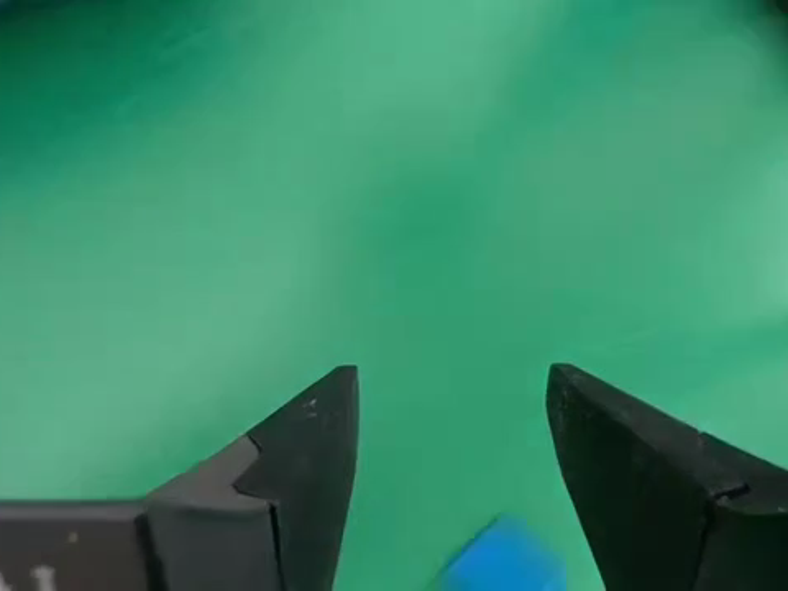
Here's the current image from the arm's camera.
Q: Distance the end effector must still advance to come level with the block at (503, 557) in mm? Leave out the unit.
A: 64
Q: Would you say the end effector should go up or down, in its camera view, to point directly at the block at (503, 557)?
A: down
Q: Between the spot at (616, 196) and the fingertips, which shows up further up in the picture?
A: the spot at (616, 196)
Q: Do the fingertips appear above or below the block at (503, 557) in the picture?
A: above
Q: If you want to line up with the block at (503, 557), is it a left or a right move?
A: right
